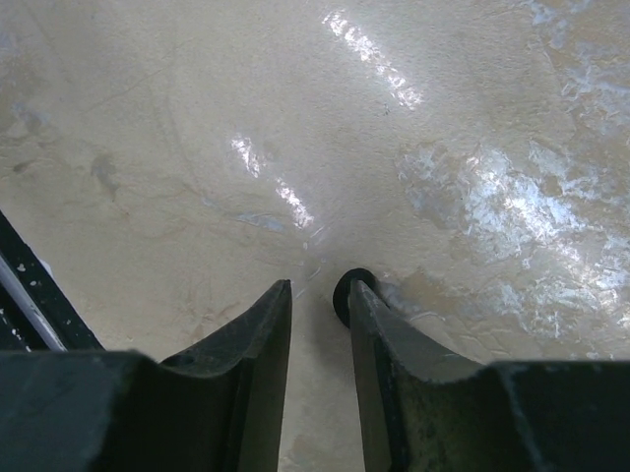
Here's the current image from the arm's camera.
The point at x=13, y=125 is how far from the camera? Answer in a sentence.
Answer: The point at x=13, y=125 has a depth from the camera of 0.215m.
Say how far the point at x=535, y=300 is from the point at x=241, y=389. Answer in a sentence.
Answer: The 3D distance between the point at x=535, y=300 and the point at x=241, y=389 comes to 0.127m.
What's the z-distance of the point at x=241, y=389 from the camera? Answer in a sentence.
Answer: From the look of it, the point at x=241, y=389 is 0.061m from the camera.
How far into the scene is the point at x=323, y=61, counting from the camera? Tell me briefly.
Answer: From the lens, the point at x=323, y=61 is about 0.162m away.
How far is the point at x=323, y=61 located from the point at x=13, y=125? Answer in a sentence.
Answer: The direct distance between the point at x=323, y=61 and the point at x=13, y=125 works out to 0.182m.
